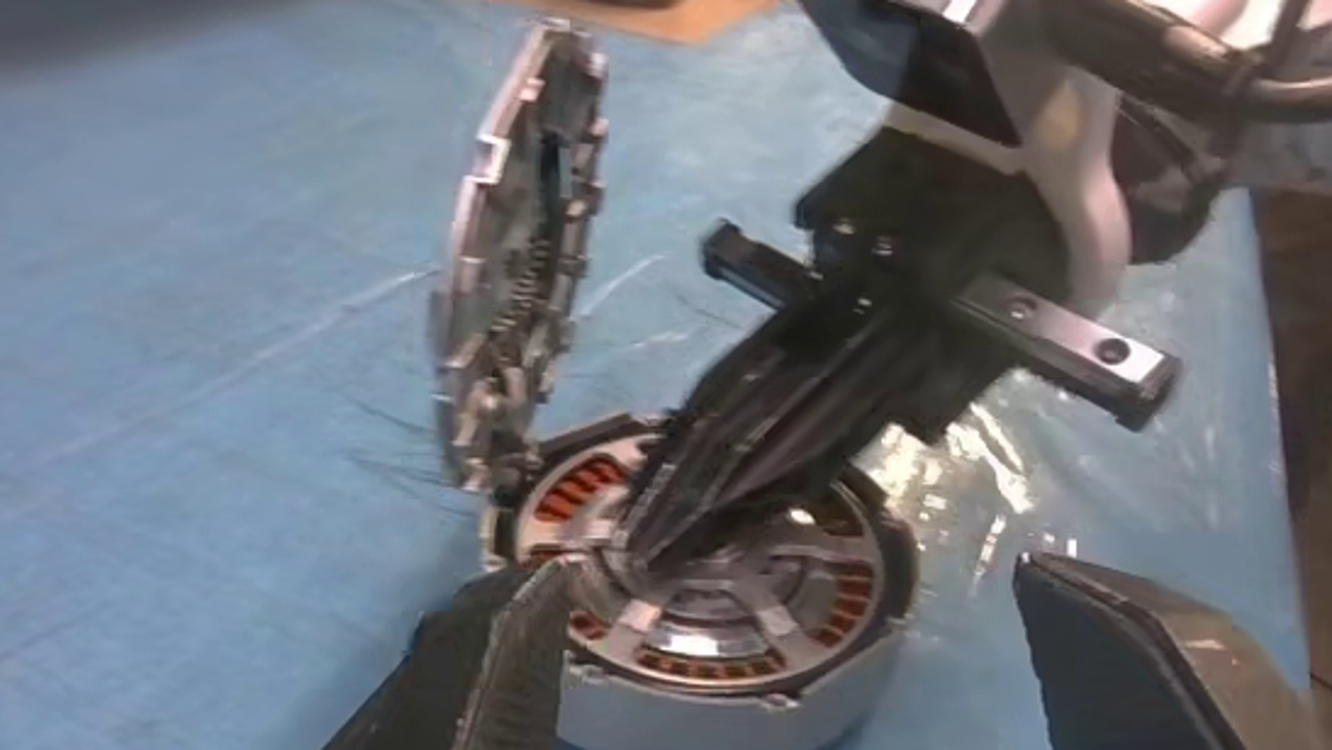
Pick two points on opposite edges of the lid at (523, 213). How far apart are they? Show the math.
Actual span: about 8.7 cm
Opposite edges: (467, 488), (563, 23)
Span in the image = sqrt((563 - 467)^2 + (488 - 23)^2) = 475 px
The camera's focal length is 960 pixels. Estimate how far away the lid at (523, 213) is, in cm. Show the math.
Depth = focal length * actual span / span in the image = 960 * 8.7 / 475 = 17.6 cm
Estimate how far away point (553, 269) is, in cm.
20.7
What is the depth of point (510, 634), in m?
0.084
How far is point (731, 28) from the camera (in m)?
0.644
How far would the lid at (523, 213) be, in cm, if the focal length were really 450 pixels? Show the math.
Depth = focal length * actual span / span in the image = 450 * 8.7 / 475 = 8.2 cm
